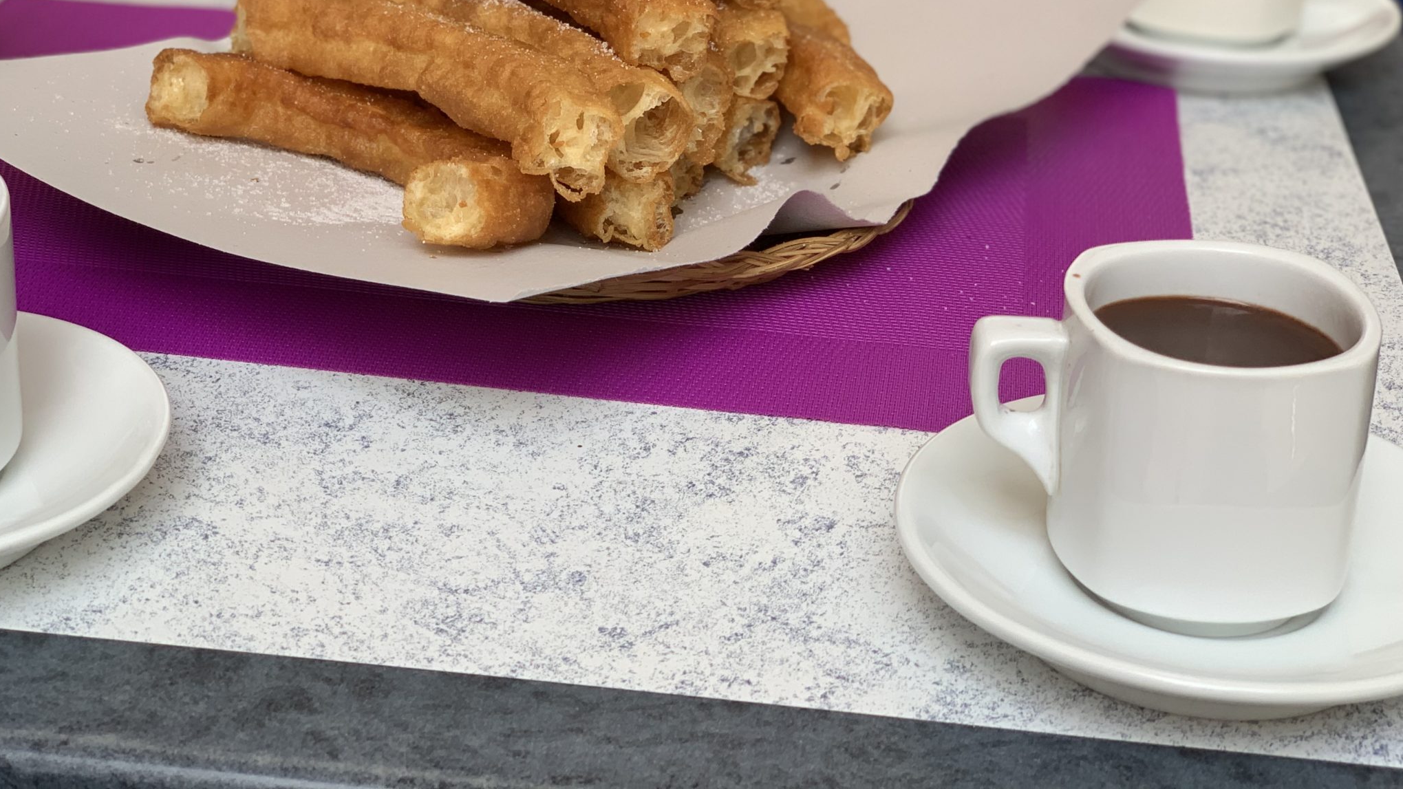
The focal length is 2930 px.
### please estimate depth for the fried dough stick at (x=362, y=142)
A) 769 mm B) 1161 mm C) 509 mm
A)

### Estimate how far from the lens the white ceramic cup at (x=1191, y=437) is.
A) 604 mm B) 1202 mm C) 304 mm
A)

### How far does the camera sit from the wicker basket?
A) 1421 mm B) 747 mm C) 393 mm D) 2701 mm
B)

